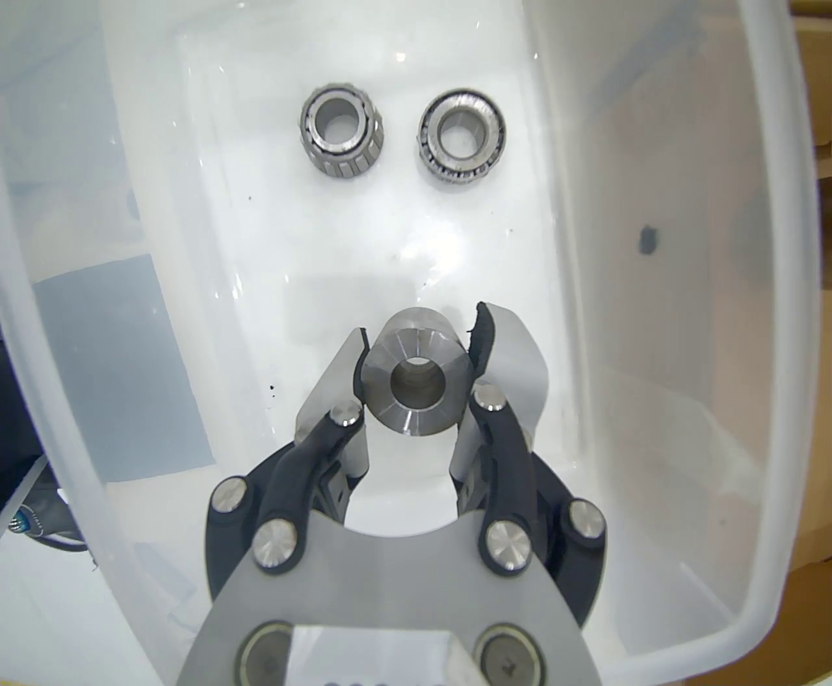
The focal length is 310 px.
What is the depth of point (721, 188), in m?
0.074
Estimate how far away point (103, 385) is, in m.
0.174
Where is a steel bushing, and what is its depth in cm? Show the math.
Pixel: (342, 132)
Opposite edges: (305, 147), (378, 112)
Apparent size = sqrt((378 - 305)^2 + (147 - 112)^2) = 81 px
Actual size: about 3.6 cm
Depth = focal length * actual size / apparent size = 310 * 3.6 / 81 = 13.8 cm
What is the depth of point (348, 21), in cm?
13.9
